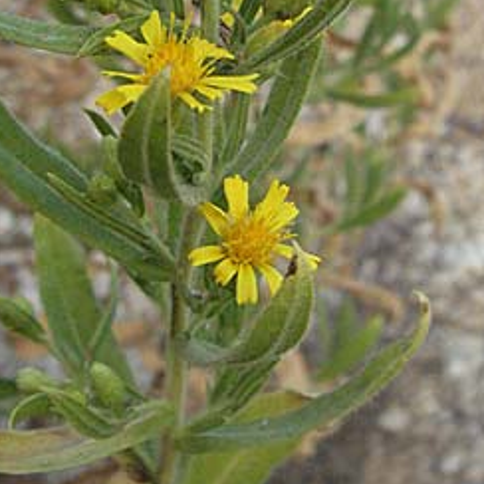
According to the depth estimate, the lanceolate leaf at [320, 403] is 0.22 m from the camera.
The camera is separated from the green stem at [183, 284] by 0.21 m.
